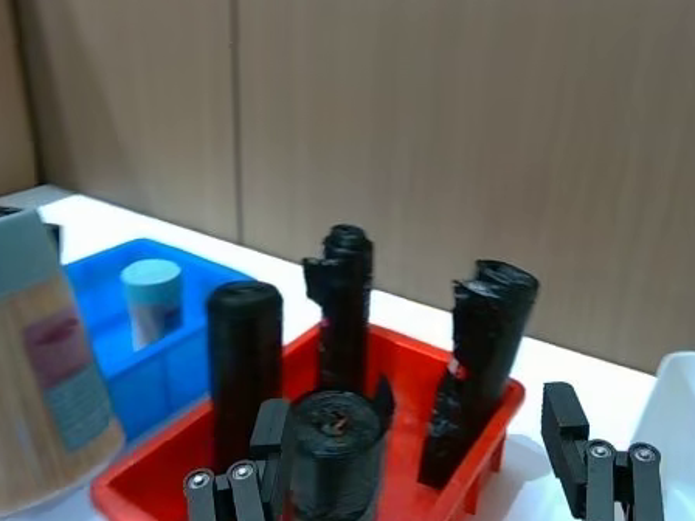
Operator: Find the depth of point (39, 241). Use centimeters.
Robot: approximately 18.7cm
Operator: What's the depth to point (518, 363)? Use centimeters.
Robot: approximately 60.0cm
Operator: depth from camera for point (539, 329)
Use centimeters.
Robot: approximately 63.2cm
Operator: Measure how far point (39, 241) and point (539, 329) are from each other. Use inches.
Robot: approximately 21.2in
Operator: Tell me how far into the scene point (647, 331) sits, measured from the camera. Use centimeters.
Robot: approximately 57.2cm
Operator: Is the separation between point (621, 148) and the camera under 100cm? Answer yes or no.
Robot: yes
